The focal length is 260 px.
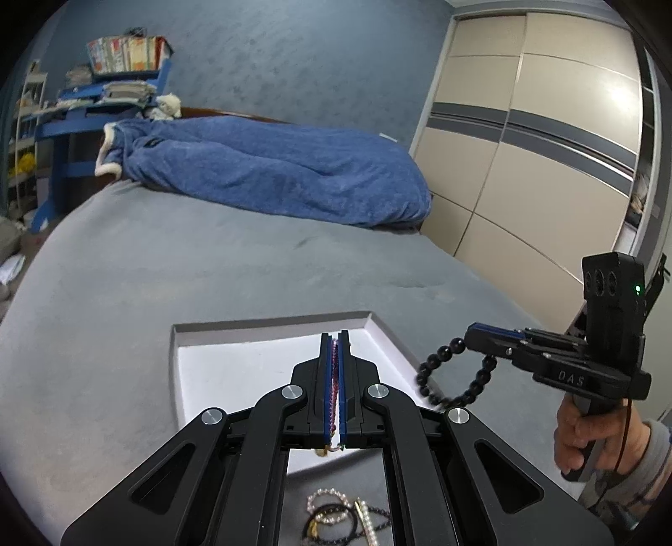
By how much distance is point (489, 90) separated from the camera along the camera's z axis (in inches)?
46.57

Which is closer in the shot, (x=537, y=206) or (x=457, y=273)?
(x=457, y=273)

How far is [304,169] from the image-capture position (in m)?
0.949

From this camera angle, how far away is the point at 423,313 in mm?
531

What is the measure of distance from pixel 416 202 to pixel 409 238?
16.2 centimetres

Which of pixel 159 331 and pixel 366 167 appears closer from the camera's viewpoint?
pixel 159 331

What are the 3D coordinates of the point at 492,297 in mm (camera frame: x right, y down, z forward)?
(495, 61, 715)

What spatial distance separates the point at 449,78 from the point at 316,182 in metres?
1.650

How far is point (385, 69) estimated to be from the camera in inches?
56.32

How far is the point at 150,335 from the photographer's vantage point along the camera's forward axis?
265 millimetres

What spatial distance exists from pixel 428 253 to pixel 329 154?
591mm

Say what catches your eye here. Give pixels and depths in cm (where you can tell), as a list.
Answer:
- wardrobe (538,139): 95.9 cm
- thin pink cord bracelet (335,378)
- pearl strand (336,517)
- blue blanket (273,172): 87.0 cm

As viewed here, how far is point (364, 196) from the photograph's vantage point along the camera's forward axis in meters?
0.990

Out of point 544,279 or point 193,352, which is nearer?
point 193,352

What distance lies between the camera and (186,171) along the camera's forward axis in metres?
0.741

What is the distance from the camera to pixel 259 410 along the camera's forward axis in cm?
6.7

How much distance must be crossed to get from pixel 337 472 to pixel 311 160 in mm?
1055

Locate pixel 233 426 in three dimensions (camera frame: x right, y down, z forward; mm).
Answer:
(-33, 47, 67)
